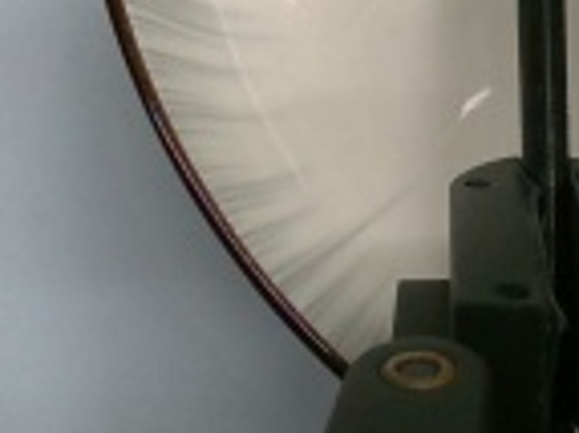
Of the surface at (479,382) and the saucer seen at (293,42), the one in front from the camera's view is the surface at (479,382).
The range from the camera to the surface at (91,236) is 13 centimetres.
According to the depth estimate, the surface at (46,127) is 13 centimetres from the camera.
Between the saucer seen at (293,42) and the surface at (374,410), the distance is 7 centimetres.
